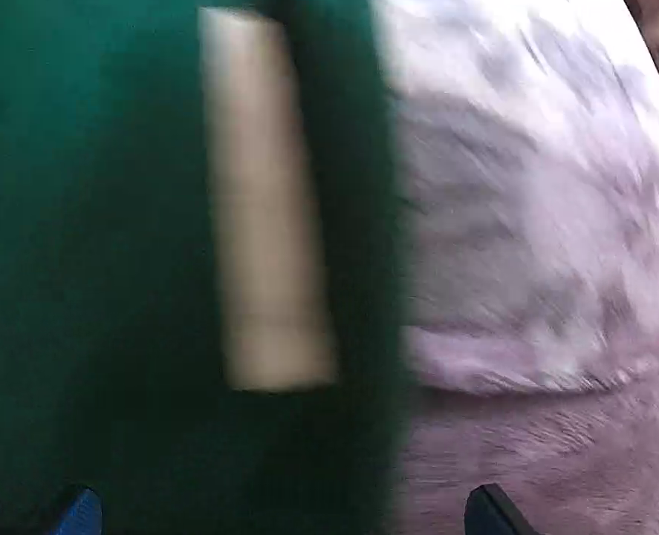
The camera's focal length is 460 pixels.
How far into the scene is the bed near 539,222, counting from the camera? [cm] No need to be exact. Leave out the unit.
20

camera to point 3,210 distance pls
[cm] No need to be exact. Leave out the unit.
15

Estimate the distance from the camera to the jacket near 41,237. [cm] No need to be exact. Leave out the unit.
15

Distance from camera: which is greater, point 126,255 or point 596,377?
point 596,377

